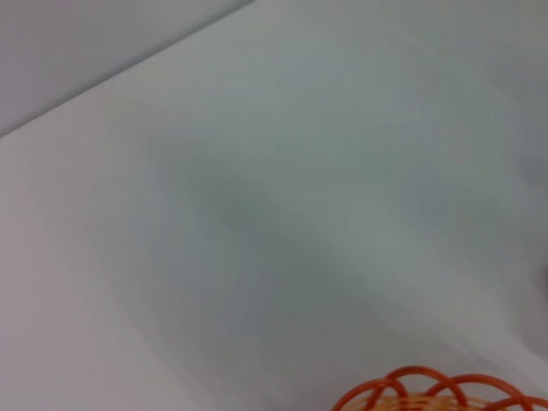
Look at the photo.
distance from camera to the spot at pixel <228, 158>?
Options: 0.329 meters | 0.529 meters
0.329 meters
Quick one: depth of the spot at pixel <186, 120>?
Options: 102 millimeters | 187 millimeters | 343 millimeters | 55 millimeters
343 millimeters
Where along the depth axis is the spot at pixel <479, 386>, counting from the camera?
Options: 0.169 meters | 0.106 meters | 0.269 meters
0.269 meters
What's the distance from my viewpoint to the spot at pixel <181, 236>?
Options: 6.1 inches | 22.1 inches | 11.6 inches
11.6 inches
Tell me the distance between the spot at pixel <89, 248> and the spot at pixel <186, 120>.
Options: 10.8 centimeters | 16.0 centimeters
10.8 centimeters
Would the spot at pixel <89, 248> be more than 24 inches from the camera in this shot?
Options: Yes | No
No
